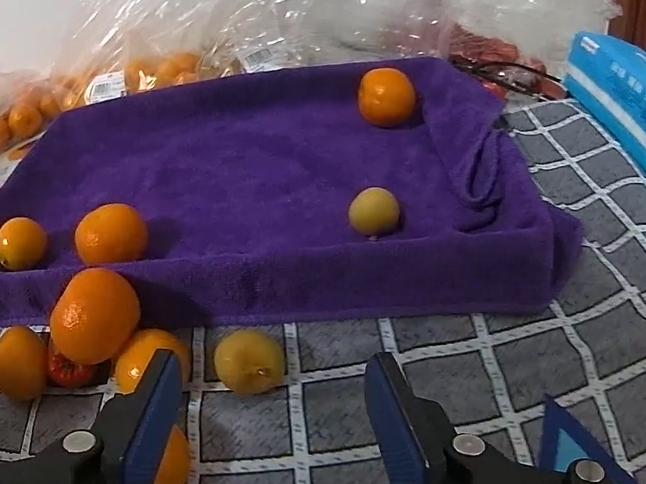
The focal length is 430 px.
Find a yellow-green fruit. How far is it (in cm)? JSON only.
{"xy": [250, 363], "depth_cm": 15.9}
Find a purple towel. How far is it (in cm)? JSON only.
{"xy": [242, 174], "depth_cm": 27.6}
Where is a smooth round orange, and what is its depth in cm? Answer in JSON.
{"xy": [95, 316], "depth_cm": 15.5}
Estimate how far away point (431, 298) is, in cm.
17.5
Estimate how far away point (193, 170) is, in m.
0.288
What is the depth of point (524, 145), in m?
0.255
